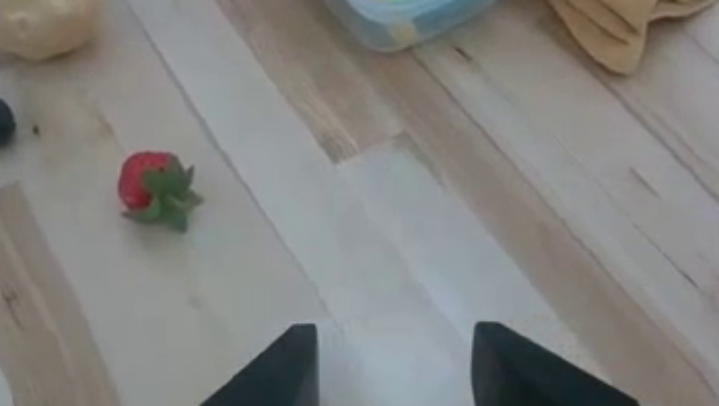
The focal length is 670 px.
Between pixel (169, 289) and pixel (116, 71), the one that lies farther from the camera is pixel (116, 71).
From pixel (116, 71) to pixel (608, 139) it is 268 millimeters.
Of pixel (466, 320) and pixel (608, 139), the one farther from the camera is pixel (608, 139).
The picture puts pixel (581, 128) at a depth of 366 millimeters.
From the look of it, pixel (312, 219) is 325 millimeters from the camera.
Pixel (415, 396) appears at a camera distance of 283 millimeters.
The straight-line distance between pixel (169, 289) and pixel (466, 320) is 135 millimeters.
